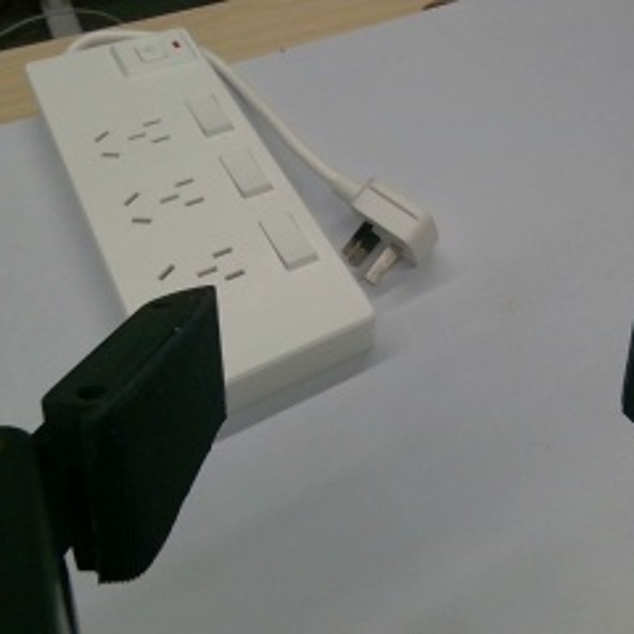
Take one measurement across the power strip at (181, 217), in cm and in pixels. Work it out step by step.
Physical size ≈ 8.6 cm
Edges: (109, 266), (269, 159)
Apparent size = √((269 - 109)² + (266 - 159)²) = 192 px
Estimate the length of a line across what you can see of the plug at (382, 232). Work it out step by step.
Physical size ≈ 4.3 cm
Edges: (347, 196), (414, 264)
Apparent size = √((414 - 347)² + (264 - 196)²) = 95 px
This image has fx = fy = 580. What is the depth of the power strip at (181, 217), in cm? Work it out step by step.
Depth = focal length × physical size / apparent size = 580 × 8.6 / 192 = 26.0 cm
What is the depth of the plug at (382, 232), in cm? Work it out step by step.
Depth = focal length × physical size / apparent size = 580 × 4.3 / 95 = 26.3 cm
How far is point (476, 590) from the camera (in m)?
0.198
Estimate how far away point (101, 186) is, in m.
0.250
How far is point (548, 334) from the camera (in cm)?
25.6
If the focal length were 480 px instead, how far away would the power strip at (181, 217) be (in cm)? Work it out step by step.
Depth = focal length × physical size / apparent size = 480 × 8.6 / 192 = 21.5 cm
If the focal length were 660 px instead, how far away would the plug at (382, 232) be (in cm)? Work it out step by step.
Depth = focal length × physical size / apparent size = 660 × 4.3 / 95 = 29.9 cm
